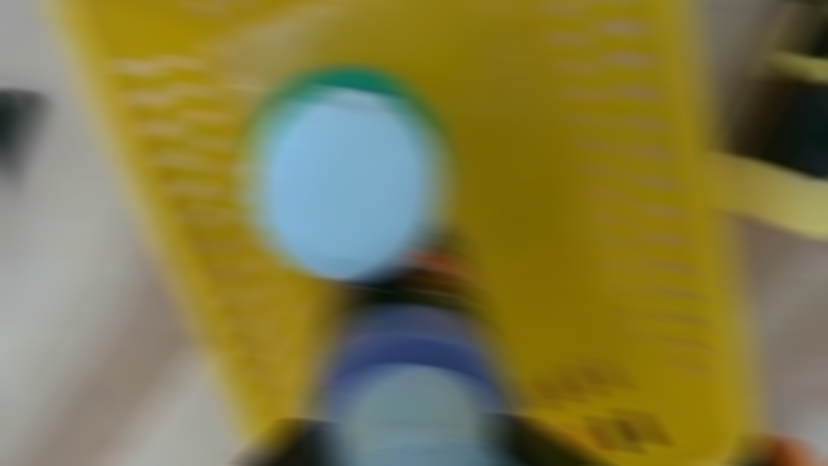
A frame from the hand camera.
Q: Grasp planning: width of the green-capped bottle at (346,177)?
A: 1.1 inches.
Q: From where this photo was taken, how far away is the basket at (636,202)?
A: 6.5 inches.
